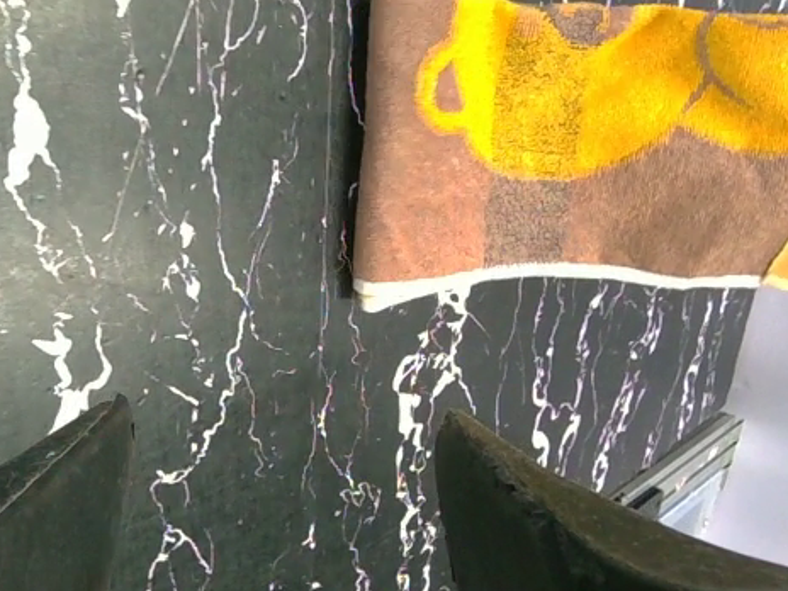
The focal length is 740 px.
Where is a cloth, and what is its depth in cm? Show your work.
Location: (595, 141)
Opposite edges: (608, 276), (627, 7)
Size in the image = √((627 - 608)² + (276 - 7)²) = 270 px
Actual size ≈ 12.2 cm
Depth = focal length × actual size / size in the image = 740 × 12.2 / 270 = 33.4 cm
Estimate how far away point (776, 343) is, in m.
0.761
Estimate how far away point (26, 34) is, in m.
0.215
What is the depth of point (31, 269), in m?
0.238
